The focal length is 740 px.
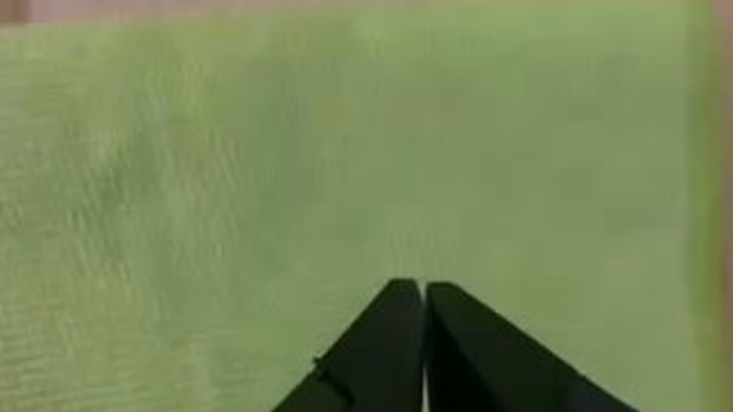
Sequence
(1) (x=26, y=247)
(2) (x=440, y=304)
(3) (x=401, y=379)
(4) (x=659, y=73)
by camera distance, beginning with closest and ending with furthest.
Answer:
(3) (x=401, y=379) → (2) (x=440, y=304) → (1) (x=26, y=247) → (4) (x=659, y=73)

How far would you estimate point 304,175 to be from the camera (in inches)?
5.30

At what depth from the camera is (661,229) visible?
145 mm

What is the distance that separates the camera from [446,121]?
140 mm

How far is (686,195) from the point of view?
0.146 meters

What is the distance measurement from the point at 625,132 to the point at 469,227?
1.48 inches

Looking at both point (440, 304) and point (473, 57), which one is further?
point (473, 57)

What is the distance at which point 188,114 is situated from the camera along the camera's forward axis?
0.132 metres

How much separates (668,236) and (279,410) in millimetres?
104

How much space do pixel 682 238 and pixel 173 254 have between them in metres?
0.098

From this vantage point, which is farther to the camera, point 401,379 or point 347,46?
point 347,46

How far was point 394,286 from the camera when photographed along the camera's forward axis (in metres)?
0.106

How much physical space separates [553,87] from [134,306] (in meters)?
0.089

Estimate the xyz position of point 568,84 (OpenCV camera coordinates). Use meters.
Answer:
(0.040, -0.024, 0.144)

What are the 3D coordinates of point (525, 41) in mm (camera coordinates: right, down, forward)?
(31, -32, 144)

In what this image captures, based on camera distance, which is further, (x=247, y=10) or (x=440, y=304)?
(x=247, y=10)

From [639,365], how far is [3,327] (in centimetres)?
11.6

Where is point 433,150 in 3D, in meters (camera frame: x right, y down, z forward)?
(0.013, -0.011, 0.139)

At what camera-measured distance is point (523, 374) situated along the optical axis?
7.5cm

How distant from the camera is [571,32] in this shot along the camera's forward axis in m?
0.145

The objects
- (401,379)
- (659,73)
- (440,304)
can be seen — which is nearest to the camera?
(401,379)

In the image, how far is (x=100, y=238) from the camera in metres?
0.128

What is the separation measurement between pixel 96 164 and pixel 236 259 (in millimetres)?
30
